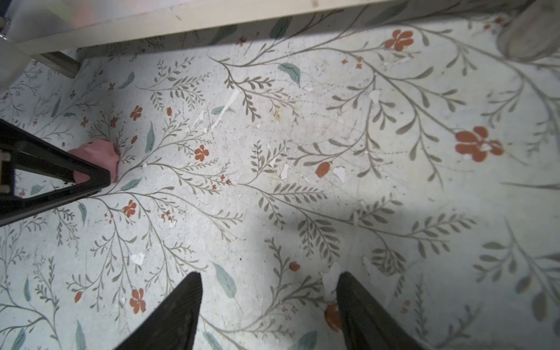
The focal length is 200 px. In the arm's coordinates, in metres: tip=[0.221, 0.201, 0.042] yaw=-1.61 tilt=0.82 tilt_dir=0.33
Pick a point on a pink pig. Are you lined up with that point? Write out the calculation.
Pink pig: at (96, 151)
Going straight down, the gripper lands at: (286, 270)
Offset right in the image ≈ -0.176 m
Offset up in the image ≈ 0.092 m
Image right, in the arm's axes = (cos(yaw), sin(yaw)) = (cos(-1.61), sin(-1.61)) = (-0.039, -0.999)
Image up, in the arm's axes = (-sin(yaw), cos(yaw)) = (0.999, -0.039)
Move = offset right × image right + offset up × image up = -0.176 × (-0.039, -0.999) + 0.092 × (0.999, -0.039) = (0.099, 0.172) m
Target = tip + move = (0.221, 0.201) + (0.099, 0.172) = (0.320, 0.373) m
Length of the move = √(0.099² + 0.172²) = 0.198 m
Lined up (within 0.02 m)? 0.198 ≥ 0.02, so no
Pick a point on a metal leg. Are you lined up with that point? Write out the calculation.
Metal leg: at (57, 61)
Going straight down, the gripper lands at: (286, 270)
Offset right in the image ≈ -0.293 m
Offset up in the image ≈ 0.225 m
Image right, in the arm's axes = (cos(yaw), sin(yaw)) = (cos(-1.61), sin(-1.61)) = (-0.039, -0.999)
Image up, in the arm's axes = (-sin(yaw), cos(yaw)) = (0.999, -0.039)
Move = offset right × image right + offset up × image up = -0.293 × (-0.039, -0.999) + 0.225 × (0.999, -0.039) = (0.236, 0.284) m
Target = tip + move = (0.221, 0.201) + (0.236, 0.284) = (0.457, 0.485) m
Length of the move = √(0.236² + 0.284²) = 0.369 m
Lined up (within 0.02 m)? 0.369 ≥ 0.02, so no
